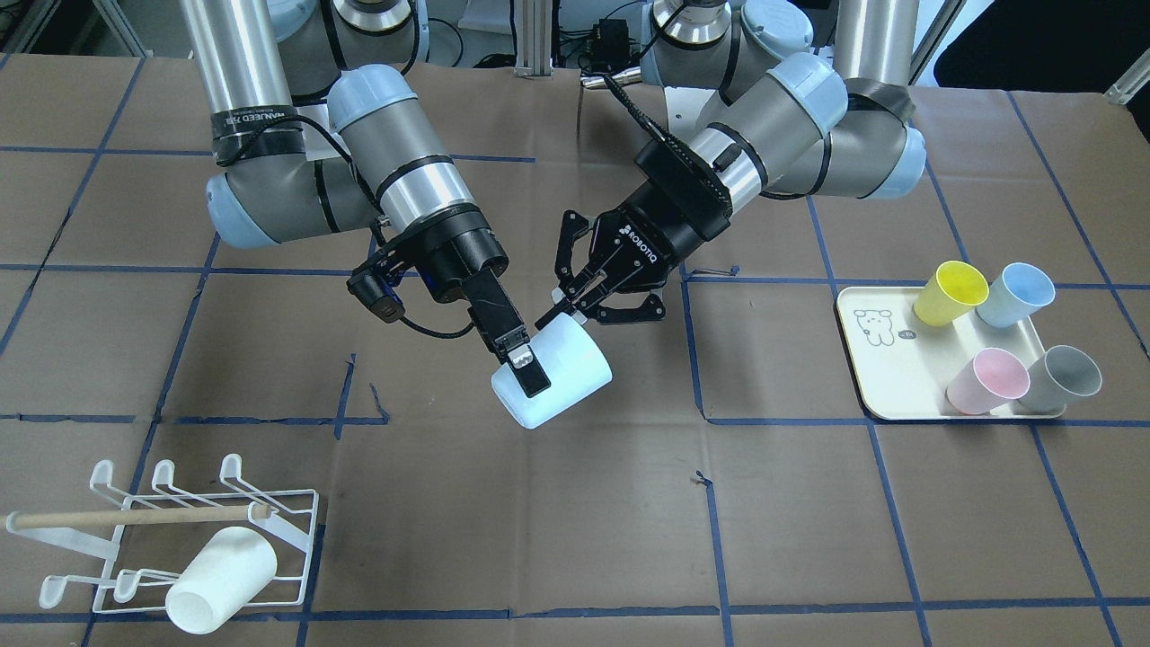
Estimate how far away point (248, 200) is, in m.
0.60
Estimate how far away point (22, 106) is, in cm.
109.5
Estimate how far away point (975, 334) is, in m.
0.95
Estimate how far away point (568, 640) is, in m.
0.72
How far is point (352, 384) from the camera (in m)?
0.87
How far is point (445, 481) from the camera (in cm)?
80.4
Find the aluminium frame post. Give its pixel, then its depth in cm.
(533, 18), 109.1 cm
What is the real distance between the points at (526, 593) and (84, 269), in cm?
81.8
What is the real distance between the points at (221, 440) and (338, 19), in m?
0.62
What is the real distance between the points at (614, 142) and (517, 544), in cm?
69.8
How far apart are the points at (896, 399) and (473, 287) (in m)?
0.69
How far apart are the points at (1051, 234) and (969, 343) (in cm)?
31.3
